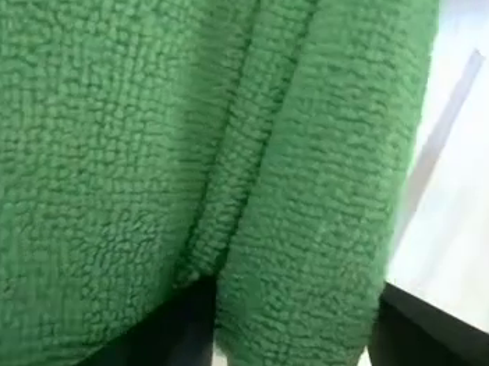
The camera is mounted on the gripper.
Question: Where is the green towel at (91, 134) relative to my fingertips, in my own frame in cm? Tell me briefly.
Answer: You'd move 3.8 cm left, 4.2 cm up and 1.3 cm back.

